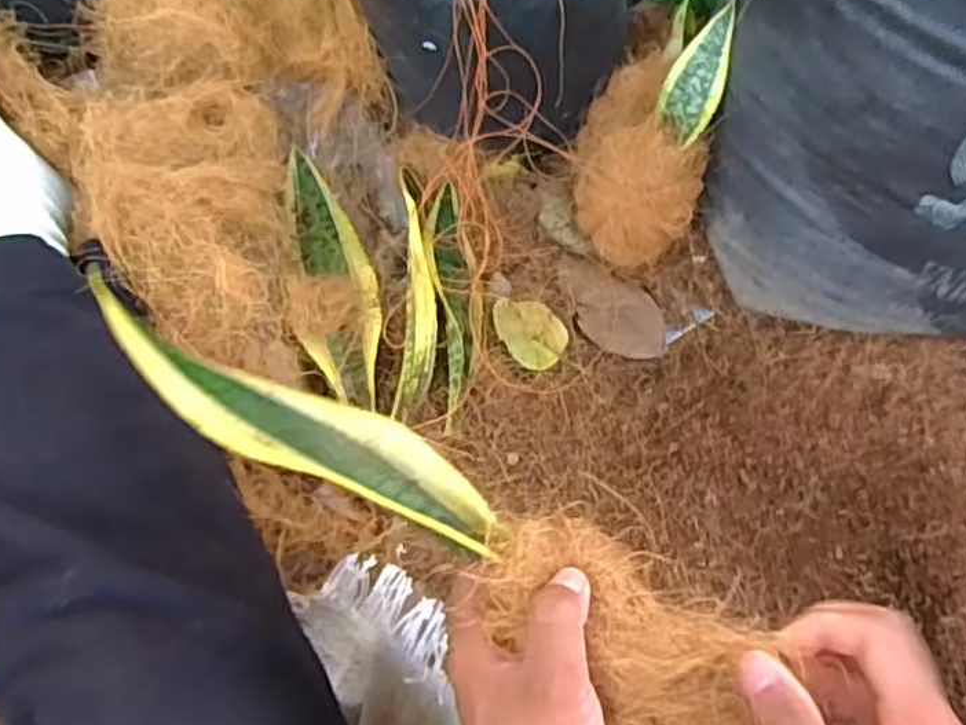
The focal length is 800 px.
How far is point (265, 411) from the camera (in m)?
0.393
